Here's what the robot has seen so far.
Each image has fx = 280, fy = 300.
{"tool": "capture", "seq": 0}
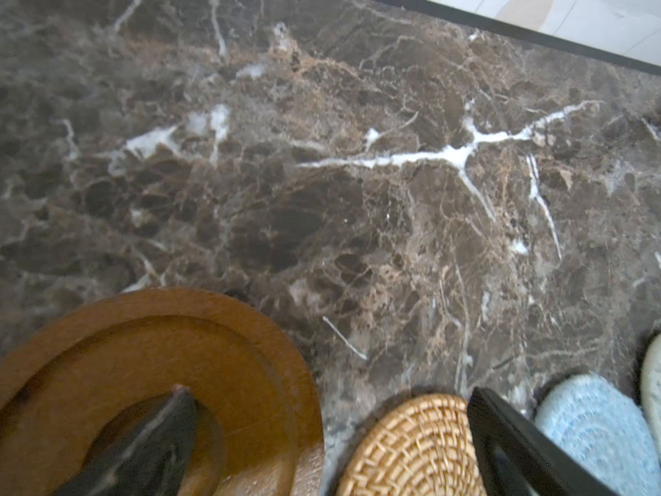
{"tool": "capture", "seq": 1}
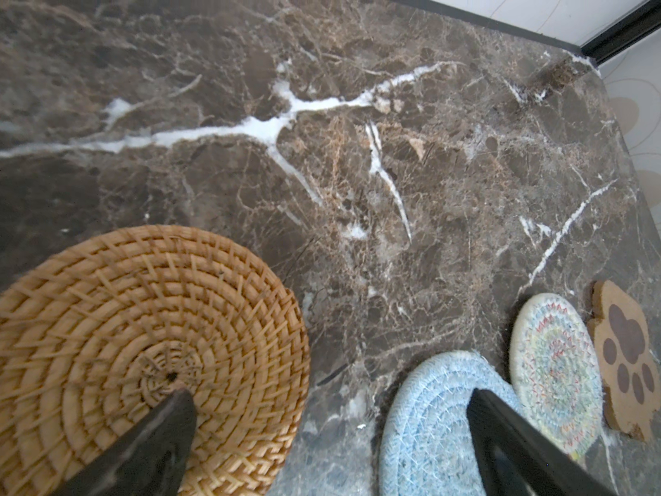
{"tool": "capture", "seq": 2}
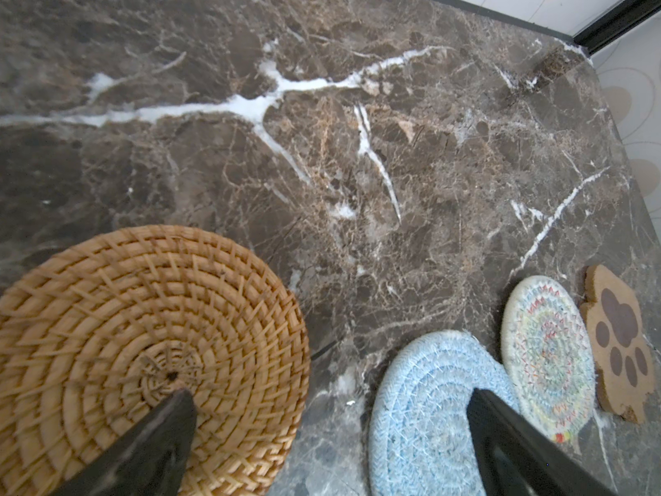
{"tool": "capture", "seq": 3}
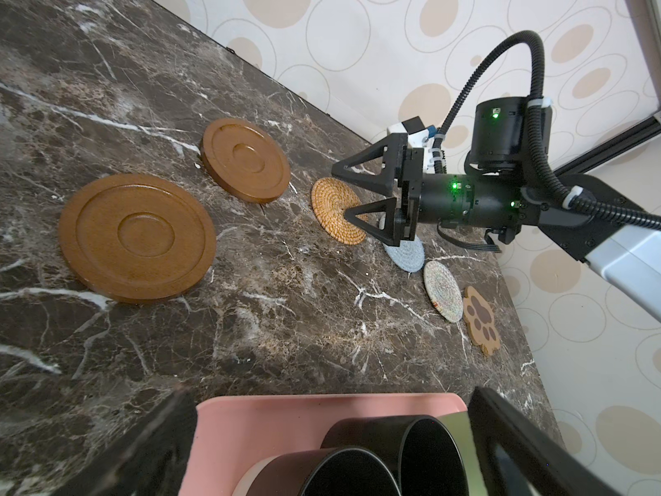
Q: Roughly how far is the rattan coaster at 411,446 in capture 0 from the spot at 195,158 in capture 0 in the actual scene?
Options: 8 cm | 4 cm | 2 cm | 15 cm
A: 15 cm
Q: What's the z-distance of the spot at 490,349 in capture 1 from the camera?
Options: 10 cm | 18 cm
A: 18 cm
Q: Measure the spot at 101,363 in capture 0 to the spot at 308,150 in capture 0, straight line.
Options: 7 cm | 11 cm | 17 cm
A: 11 cm
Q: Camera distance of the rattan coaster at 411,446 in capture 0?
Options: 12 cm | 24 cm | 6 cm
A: 12 cm
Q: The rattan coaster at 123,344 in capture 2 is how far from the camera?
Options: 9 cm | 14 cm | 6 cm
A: 9 cm
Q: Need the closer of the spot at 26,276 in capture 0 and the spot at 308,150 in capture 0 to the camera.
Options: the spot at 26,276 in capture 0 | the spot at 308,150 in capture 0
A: the spot at 26,276 in capture 0
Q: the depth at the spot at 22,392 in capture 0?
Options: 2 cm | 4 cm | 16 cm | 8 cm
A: 8 cm
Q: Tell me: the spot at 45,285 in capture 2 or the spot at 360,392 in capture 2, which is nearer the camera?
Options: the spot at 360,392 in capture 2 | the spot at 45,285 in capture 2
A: the spot at 45,285 in capture 2
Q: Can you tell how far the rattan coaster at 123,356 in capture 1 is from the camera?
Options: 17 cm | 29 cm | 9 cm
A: 9 cm
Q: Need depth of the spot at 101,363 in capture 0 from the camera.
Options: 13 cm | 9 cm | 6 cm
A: 9 cm
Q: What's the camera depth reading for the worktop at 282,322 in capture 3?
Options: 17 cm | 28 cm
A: 28 cm
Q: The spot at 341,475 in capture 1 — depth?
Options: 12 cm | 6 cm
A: 12 cm
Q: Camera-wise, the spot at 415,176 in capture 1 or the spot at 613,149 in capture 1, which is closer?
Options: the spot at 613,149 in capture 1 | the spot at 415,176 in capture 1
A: the spot at 415,176 in capture 1
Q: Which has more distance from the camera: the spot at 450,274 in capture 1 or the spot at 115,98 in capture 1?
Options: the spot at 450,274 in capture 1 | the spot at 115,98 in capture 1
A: the spot at 450,274 in capture 1
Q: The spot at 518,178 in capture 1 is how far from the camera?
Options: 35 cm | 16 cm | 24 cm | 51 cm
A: 24 cm
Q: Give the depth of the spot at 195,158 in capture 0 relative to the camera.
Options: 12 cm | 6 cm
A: 12 cm
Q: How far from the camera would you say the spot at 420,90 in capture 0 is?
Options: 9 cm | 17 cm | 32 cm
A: 17 cm
